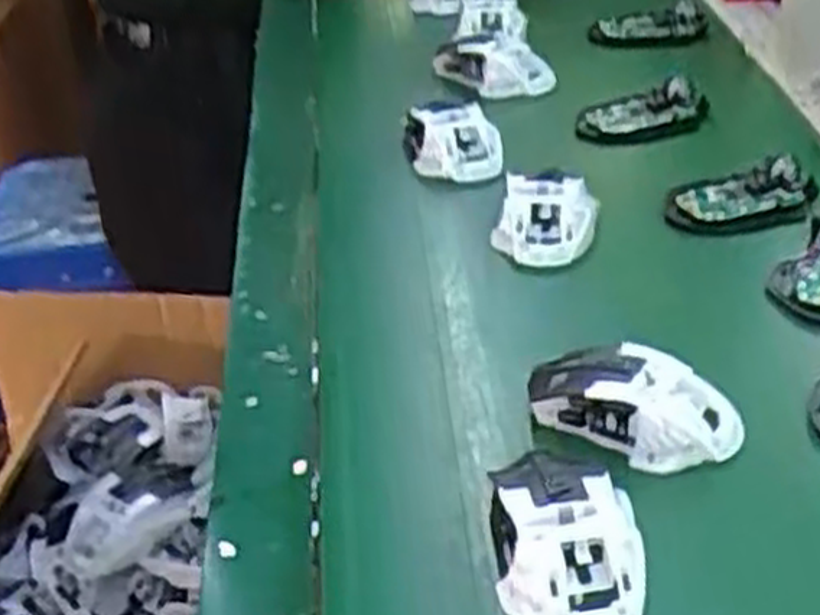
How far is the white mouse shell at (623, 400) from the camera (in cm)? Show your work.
Edges: (541, 363), (737, 452)
Real size: about 11.5 cm
Size in the image = sqrt((737 - 541)^2 + (452 - 363)^2) = 215 px
Focal length: about 1150 px
Depth = focal length * real size / size in the image = 1150 * 11.5 / 215 = 61.5 cm
